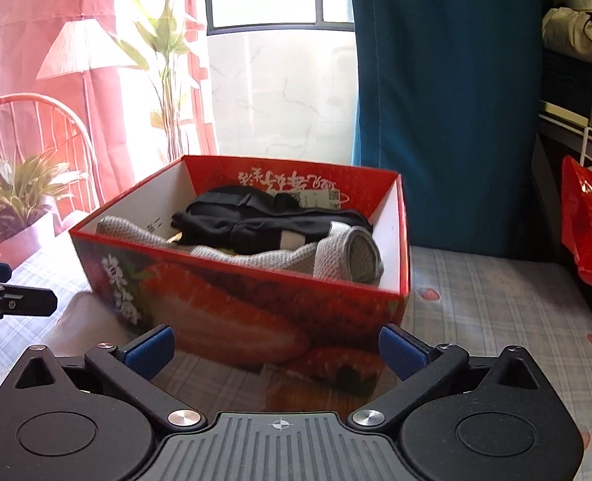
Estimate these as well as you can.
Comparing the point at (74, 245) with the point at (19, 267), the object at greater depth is the point at (19, 267).
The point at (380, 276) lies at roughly 25 centimeters from the camera.
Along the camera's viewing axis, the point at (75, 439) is 4 centimeters out.
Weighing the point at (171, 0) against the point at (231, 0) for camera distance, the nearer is the point at (171, 0).
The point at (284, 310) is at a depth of 21 centimeters.
